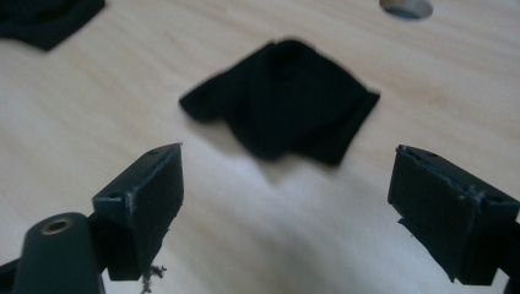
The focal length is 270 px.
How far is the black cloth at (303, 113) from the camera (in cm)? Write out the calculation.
True size ≈ 9.6 cm
Endpoints: (229, 69), (350, 141)
Size in pixels = √((350 - 229)² + (141 - 69)²) = 141 px
Distance from the camera = focal length × true size / size in pixels = 270 × 9.6 / 141 = 18.4 cm
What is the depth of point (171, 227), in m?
0.15
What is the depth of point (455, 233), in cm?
6.7
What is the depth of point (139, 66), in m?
0.22
